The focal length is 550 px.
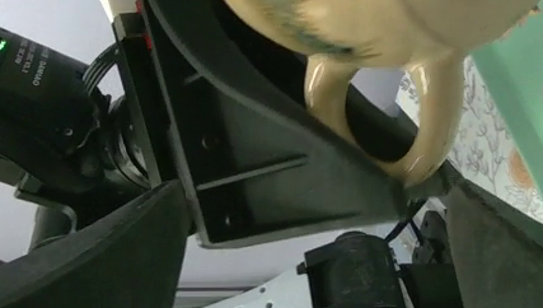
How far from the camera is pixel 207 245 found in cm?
20.2

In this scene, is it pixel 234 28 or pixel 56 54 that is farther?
pixel 56 54

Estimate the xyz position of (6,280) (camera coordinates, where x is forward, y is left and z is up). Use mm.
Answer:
(85, 39, -18)

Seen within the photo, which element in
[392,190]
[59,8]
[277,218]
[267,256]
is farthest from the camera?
[267,256]

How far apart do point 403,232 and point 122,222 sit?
537mm

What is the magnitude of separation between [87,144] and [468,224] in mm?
204

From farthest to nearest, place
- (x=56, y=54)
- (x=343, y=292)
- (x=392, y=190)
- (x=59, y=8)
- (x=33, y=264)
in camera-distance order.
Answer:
(x=59, y=8), (x=343, y=292), (x=56, y=54), (x=392, y=190), (x=33, y=264)

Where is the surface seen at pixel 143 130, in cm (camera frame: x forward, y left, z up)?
(21.4, 4.8, 0.9)

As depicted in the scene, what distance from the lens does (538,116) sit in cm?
40.9

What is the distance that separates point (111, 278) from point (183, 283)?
73.7cm

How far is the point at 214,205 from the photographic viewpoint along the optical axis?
0.204 m

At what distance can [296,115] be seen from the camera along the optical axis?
17.5 centimetres

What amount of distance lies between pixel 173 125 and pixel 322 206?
65 millimetres

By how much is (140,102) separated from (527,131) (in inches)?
12.62

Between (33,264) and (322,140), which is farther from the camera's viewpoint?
(322,140)

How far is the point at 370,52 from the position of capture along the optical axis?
5.32 inches

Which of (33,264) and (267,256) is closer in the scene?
(33,264)

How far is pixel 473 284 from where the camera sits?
0.401ft

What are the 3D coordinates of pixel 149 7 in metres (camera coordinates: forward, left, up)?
(0.202, 0.044, 0.054)

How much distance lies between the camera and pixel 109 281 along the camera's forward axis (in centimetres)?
9.9

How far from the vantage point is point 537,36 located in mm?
413

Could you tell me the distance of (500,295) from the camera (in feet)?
0.339

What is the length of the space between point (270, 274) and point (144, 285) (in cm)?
72.5
